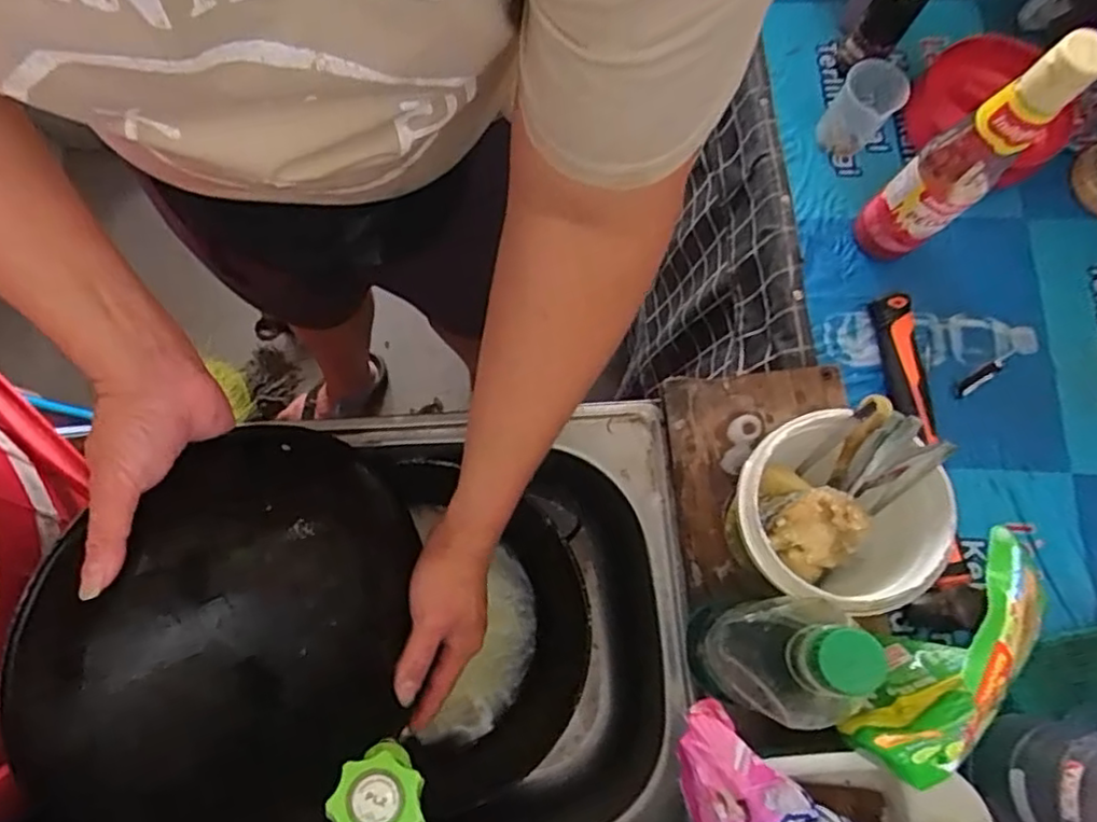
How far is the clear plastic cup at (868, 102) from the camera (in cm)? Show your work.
Opposite edges: (897, 64), (821, 149)
Physical span ≈ 10.7 cm
Span in the image = √((897 - 821)² + (149 - 64)²) = 114 px
Focal length ≈ 690 px
Depth = focal length · physical span / span in the image = 690 · 10.7 / 114 = 64.8 cm
